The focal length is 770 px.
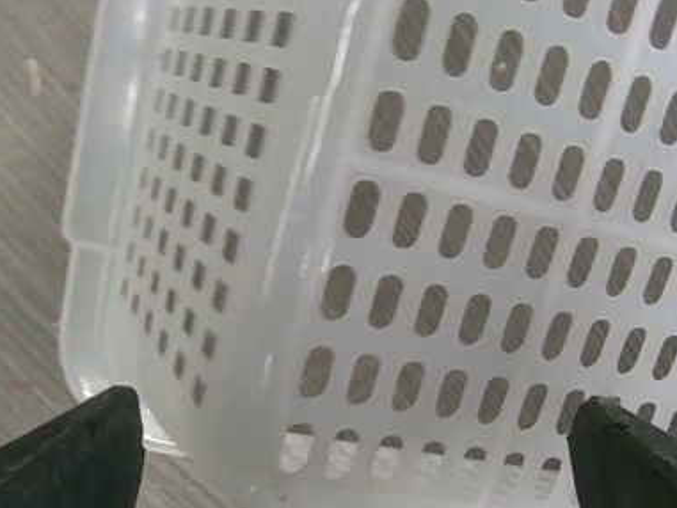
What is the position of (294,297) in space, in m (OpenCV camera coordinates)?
(-0.008, 0.008, 0.137)

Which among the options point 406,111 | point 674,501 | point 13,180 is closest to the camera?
point 674,501

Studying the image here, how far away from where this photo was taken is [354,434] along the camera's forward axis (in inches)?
5.89

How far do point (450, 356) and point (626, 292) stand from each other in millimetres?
39

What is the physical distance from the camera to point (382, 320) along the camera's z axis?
14.4 centimetres

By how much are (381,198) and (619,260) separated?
52 mm

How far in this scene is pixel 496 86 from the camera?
5.51 inches

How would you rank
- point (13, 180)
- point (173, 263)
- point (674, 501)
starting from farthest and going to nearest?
1. point (13, 180)
2. point (173, 263)
3. point (674, 501)

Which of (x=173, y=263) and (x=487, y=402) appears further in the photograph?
(x=173, y=263)

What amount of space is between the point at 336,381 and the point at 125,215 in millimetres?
106

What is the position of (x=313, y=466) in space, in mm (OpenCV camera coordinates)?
(-5, 41, 145)

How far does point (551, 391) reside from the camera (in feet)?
0.510

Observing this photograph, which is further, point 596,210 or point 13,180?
point 13,180

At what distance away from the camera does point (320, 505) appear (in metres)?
0.147

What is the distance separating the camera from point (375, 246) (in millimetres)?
139

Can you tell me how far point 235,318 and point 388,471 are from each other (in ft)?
0.146

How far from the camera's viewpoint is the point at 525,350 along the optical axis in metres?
0.151

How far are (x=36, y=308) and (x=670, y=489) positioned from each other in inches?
7.37

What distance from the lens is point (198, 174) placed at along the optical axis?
6.87 inches

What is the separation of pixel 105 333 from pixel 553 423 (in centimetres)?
13.6

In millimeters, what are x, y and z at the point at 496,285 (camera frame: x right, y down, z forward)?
(30, 6, 146)

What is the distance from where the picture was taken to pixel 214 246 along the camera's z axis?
6.12 inches
